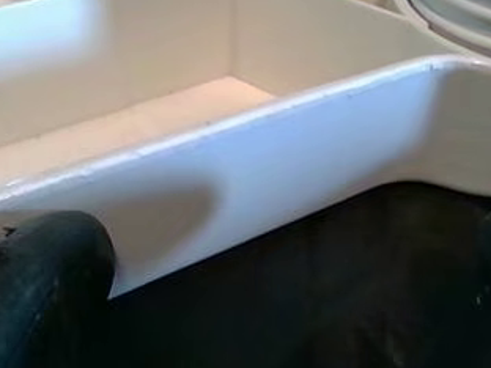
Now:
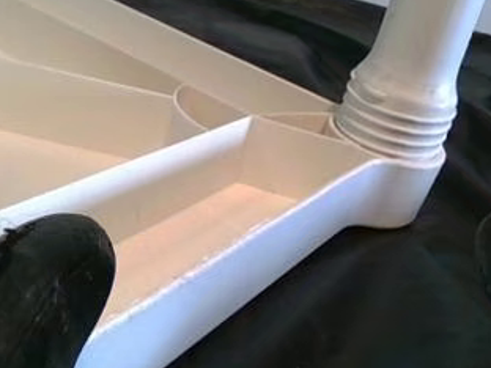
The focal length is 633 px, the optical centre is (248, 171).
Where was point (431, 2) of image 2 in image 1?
out of view
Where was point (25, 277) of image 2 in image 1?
on the gripper
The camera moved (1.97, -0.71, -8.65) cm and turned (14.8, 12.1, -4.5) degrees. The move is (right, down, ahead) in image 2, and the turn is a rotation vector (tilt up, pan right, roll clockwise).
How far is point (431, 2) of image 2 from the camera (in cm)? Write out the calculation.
Match in image 1: out of view, so can't triangulate
Depth ~ 23.6 cm
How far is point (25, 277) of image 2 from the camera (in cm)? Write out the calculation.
Match in image 1: it moves with the camera, so can't triangulate
Depth ~ 7.3 cm
